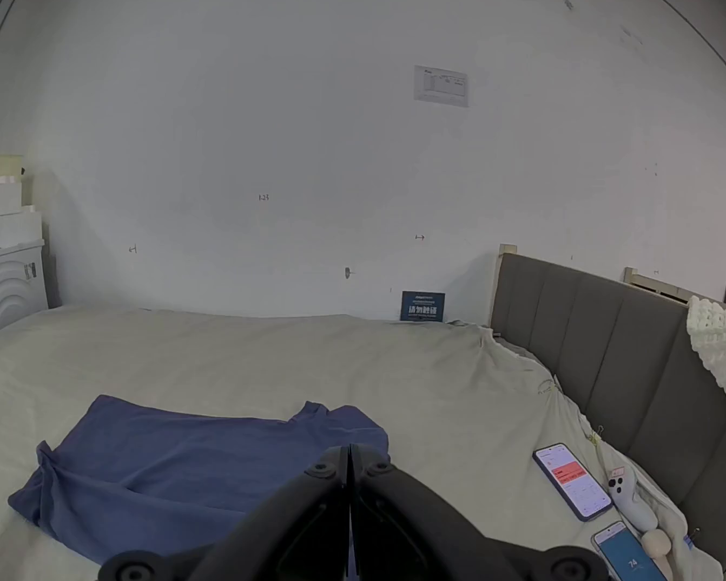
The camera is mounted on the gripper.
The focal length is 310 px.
Range to the spot at pixel (363, 307)?
A) 262 cm
B) 123 cm
C) 559 cm
D) 58 cm
-> B)
Can you tell how far the spot at pixel (573, 352) is from the camera?
A) 116 cm
B) 62 cm
-> B)
So how far away from us is the spot at pixel (100, 363) in this picture?
A) 61 cm
B) 30 cm
-> A)
